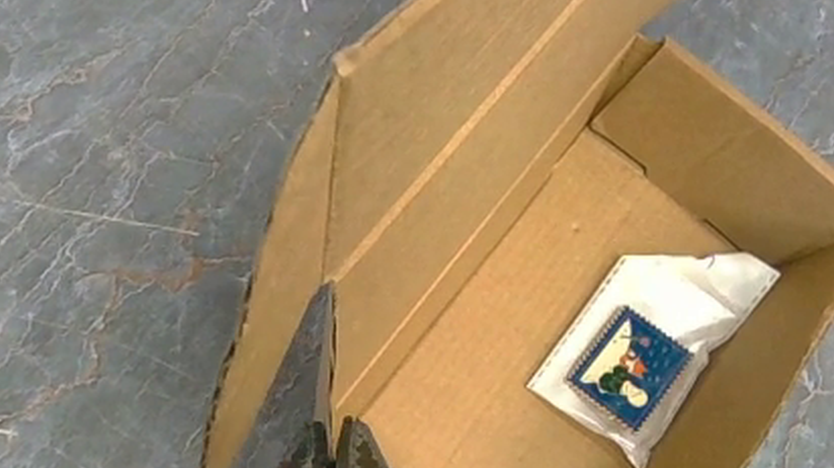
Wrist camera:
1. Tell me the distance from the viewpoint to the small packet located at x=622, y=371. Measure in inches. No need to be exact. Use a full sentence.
Measured from the camera, the small packet located at x=622, y=371 is 11 in away.
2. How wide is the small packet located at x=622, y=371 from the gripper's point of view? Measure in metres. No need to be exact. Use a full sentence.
For the small packet located at x=622, y=371, the width is 0.05 m.
